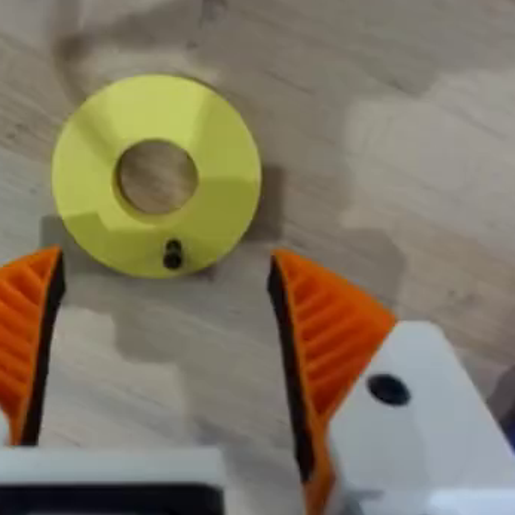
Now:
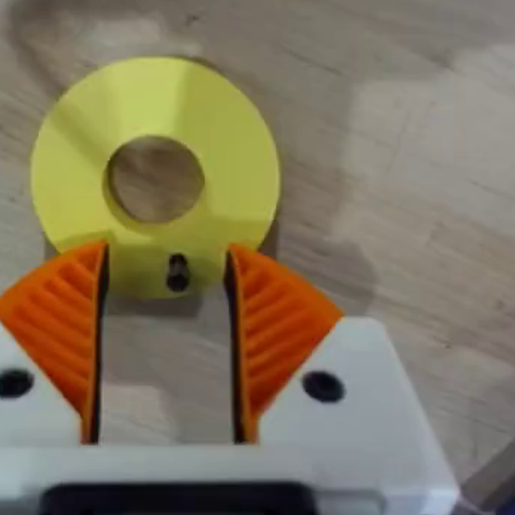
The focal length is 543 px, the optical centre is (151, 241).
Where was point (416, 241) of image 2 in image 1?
[378, 236]
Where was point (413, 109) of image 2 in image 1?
[374, 123]
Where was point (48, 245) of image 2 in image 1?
[64, 232]
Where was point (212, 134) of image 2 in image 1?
[205, 138]
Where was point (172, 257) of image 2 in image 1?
[169, 243]
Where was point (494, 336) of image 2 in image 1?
[447, 322]
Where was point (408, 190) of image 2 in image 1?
[371, 192]
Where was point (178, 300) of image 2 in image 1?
[174, 283]
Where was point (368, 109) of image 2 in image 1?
[337, 122]
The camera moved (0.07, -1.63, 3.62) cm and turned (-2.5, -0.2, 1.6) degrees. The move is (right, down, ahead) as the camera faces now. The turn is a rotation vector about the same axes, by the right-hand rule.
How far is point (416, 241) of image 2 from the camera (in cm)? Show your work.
Match in image 1: (378, 236)
Lens distortion: small
Without the rotation = (378, 236) rotated by (2.5, 0.2, -1.6) degrees = (380, 206)
Parallax in x = 380 - 416 = -36 px
Pixels from centre = 380 - 151 = 229 px
Depth = (focal length · move right - pixels from centre · move ahead) / parallax = (543 · 0.07 - 229 · 3.62) / (-36) = (38.01 - 828.98) / (-36) = -790.97 / (-36) = 22.0 cm
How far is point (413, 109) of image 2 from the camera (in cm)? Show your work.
Match in image 1: (374, 123)
Lens distortion: small
Without the rotation = (374, 123) rotated by (2.5, 0.2, -1.6) degrees = (375, 91)
Parallax in x = 375 - 413 = -38 px
Pixels from centre = 375 - 151 = 224 px
Depth = (focal length · move right - pixels from centre · move ahead) / parallax = (543 · 0.07 - 224 · 3.62) / (-38) = (38.01 - 810.88) / (-38) = -772.87 / (-38) = 20.3 cm
